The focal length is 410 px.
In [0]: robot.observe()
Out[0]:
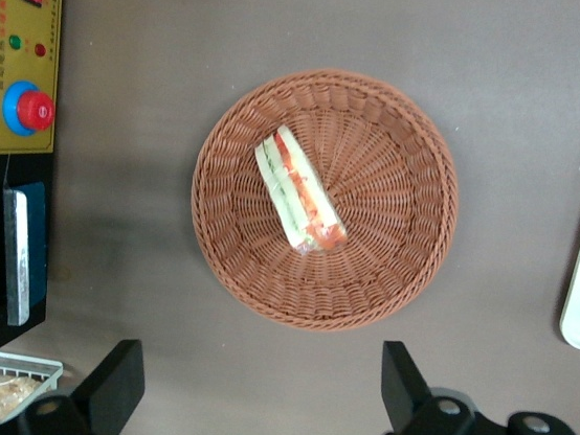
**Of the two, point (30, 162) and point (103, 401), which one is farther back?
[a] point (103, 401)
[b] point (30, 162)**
[b] point (30, 162)

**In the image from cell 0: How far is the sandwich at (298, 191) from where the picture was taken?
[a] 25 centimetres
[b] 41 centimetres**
[b] 41 centimetres

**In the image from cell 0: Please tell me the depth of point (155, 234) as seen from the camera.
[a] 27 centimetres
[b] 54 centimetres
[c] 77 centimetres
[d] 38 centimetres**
[b] 54 centimetres

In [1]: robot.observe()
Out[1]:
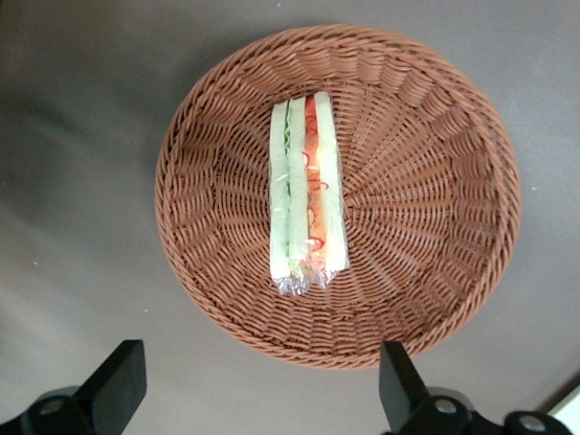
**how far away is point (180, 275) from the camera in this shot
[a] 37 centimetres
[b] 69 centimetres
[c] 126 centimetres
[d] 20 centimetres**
[a] 37 centimetres

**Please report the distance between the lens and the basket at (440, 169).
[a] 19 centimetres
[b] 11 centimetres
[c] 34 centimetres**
[c] 34 centimetres

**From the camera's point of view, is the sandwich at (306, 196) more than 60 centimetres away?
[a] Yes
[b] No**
[b] No

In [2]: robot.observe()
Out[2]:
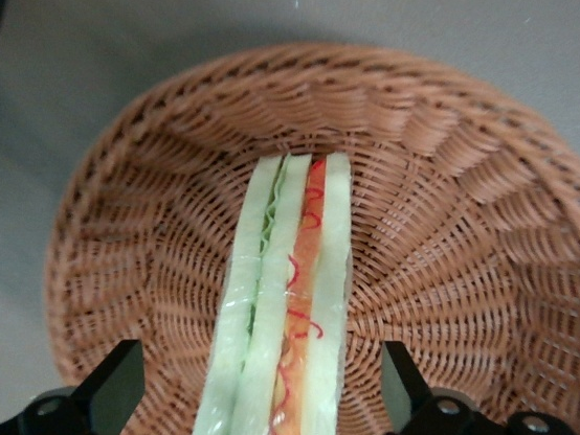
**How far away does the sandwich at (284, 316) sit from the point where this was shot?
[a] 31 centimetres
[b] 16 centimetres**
[b] 16 centimetres

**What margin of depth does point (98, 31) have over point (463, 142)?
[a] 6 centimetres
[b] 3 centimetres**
[a] 6 centimetres

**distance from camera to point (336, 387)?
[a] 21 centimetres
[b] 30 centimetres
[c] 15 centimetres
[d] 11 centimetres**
[c] 15 centimetres

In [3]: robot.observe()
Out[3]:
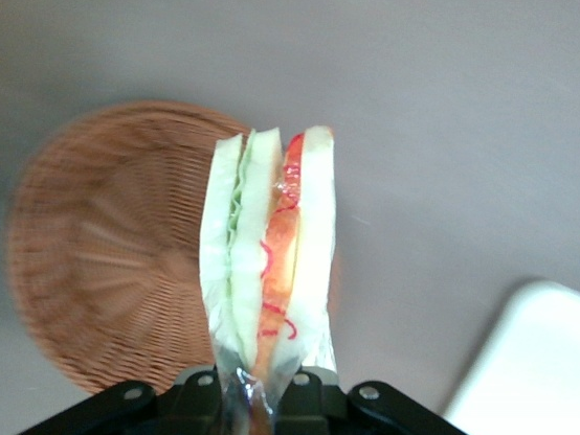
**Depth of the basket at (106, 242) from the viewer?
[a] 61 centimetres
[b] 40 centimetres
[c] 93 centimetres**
[b] 40 centimetres

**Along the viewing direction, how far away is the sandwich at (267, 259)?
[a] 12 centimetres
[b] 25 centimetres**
[a] 12 centimetres

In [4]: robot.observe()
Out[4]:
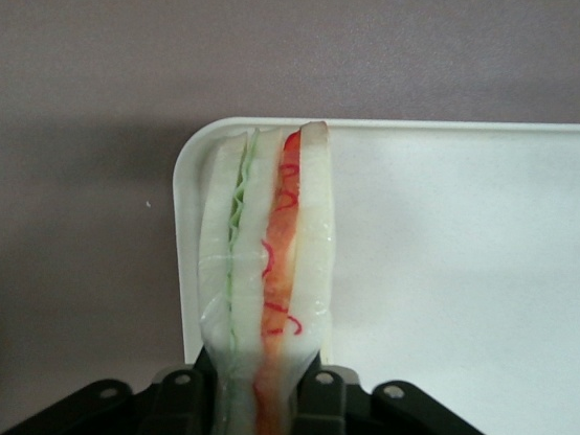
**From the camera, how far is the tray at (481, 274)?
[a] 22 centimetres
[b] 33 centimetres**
[a] 22 centimetres

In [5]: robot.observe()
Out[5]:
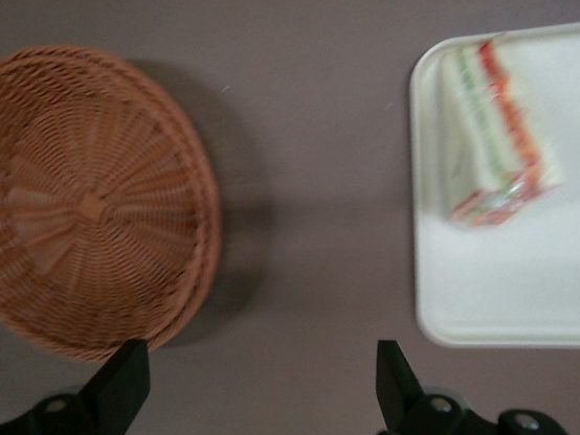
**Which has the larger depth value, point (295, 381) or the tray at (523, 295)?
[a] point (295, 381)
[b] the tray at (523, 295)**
[a] point (295, 381)

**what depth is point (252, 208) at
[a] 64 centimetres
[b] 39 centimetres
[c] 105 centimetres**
[b] 39 centimetres

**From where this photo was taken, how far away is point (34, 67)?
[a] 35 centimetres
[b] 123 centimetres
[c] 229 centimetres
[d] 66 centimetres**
[a] 35 centimetres

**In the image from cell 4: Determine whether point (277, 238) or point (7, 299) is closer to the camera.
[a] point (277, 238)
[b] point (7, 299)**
[a] point (277, 238)

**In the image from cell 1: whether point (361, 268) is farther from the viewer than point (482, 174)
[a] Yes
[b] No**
[a] Yes

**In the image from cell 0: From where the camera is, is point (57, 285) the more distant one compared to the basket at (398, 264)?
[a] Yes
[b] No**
[a] Yes

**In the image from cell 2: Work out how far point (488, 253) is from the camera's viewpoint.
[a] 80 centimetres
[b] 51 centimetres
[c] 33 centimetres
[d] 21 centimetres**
[d] 21 centimetres

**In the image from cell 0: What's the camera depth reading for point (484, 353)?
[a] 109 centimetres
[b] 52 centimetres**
[b] 52 centimetres

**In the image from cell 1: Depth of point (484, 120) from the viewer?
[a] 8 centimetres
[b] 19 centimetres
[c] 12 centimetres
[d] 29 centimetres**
[d] 29 centimetres

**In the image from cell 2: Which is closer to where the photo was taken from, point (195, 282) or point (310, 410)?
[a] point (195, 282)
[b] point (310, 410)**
[b] point (310, 410)

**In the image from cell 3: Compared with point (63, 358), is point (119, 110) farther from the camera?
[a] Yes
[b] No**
[b] No

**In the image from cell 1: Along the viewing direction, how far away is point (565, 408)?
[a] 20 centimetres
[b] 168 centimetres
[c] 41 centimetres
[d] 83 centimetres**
[c] 41 centimetres

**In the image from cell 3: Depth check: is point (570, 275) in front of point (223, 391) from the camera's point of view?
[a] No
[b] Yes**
[a] No

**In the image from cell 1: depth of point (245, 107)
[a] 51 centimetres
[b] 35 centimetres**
[b] 35 centimetres

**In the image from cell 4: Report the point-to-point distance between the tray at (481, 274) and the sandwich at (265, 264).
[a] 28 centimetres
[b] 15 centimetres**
[b] 15 centimetres

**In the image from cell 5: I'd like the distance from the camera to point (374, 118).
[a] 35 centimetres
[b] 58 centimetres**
[a] 35 centimetres

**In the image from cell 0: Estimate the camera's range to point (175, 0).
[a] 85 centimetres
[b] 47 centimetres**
[b] 47 centimetres

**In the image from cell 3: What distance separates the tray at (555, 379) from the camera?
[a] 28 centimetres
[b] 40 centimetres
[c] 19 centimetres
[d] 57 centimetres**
[b] 40 centimetres

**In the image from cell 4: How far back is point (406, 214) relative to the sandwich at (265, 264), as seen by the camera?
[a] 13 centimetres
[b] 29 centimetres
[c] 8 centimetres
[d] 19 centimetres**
[c] 8 centimetres

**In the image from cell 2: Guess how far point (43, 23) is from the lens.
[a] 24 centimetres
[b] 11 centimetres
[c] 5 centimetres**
[a] 24 centimetres

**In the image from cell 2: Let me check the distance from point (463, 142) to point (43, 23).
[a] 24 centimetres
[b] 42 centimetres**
[a] 24 centimetres

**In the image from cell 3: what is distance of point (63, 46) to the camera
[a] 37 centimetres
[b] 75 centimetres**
[a] 37 centimetres

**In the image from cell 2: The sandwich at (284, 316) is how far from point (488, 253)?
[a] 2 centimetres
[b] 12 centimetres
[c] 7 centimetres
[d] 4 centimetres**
[b] 12 centimetres

